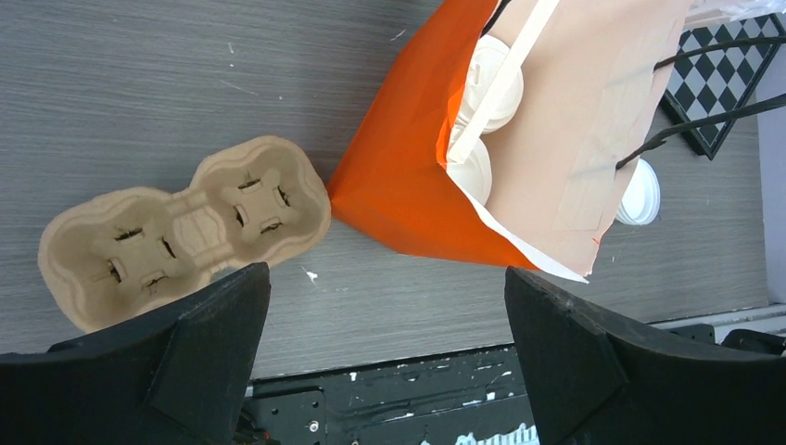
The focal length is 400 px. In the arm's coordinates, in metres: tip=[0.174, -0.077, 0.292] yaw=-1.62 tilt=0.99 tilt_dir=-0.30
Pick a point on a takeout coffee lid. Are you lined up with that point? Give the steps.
Takeout coffee lid: pixel (492, 50)
Spot straight below the gripper: (293, 260)
Error right in the image ≈ 0.153 m
Error up in the image ≈ 0.188 m
Image right, in the arm's axes = (cos(yaw), sin(yaw)) = (cos(-1.62), sin(-1.62)) = (-0.049, -0.999)
Image up, in the arm's axes = (-sin(yaw), cos(yaw)) = (0.999, -0.049)
Move = error right * image right + error up * image up = 0.153 * (-0.049, -0.999) + 0.188 * (0.999, -0.049) = (0.180, -0.162) m
Goal = tip + move = (0.174, -0.077) + (0.180, -0.162) = (0.354, -0.239) m
Length of the move = sqrt(0.180^2 + (-0.162)^2) = 0.242 m
Lined up (within 0.02 m)? 0.242 >= 0.02, so no
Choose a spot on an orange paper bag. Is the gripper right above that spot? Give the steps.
Orange paper bag: pixel (599, 42)
Spot straight below the gripper: (293, 260)
Error right in the image ≈ 0.196 m
Error up in the image ≈ 0.167 m
Image right, in the arm's axes = (cos(yaw), sin(yaw)) = (cos(-1.62), sin(-1.62)) = (-0.049, -0.999)
Image up, in the arm's axes = (-sin(yaw), cos(yaw)) = (0.999, -0.049)
Move = error right * image right + error up * image up = 0.196 * (-0.049, -0.999) + 0.167 * (0.999, -0.049) = (0.157, -0.204) m
Goal = tip + move = (0.174, -0.077) + (0.157, -0.204) = (0.331, -0.281) m
Length of the move = sqrt(0.157^2 + (-0.204)^2) = 0.257 m
Lined up (within 0.02 m)? 0.257 >= 0.02, so no
